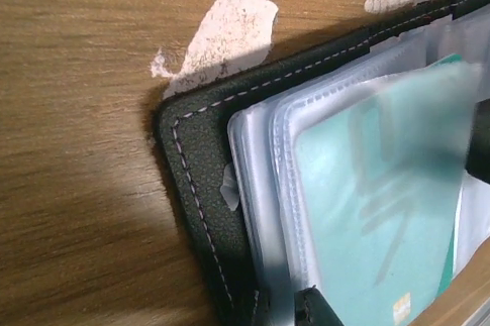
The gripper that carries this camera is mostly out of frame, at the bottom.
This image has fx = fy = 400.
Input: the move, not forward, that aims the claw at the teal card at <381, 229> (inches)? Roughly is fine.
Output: right by 1, up by 0
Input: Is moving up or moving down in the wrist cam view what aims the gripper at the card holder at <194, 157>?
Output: up
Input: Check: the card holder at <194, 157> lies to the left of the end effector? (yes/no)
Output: yes
